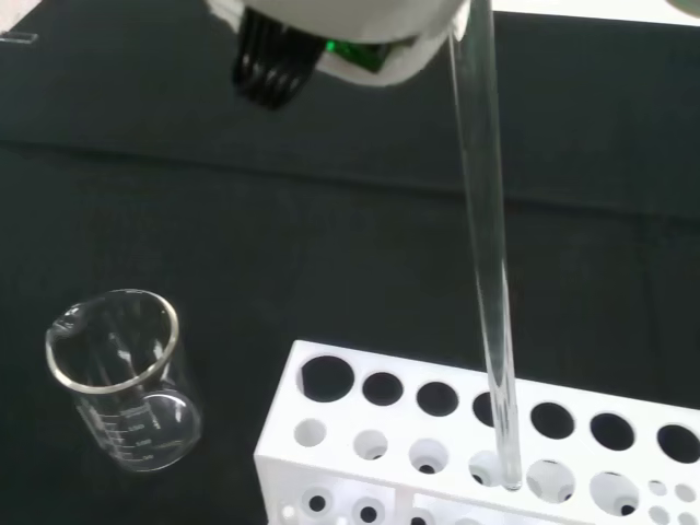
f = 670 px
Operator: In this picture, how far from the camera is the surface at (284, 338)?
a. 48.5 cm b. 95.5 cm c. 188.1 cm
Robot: a
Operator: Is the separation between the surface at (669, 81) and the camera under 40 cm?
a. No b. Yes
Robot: a
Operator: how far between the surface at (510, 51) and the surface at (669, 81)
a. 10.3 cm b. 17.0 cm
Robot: b
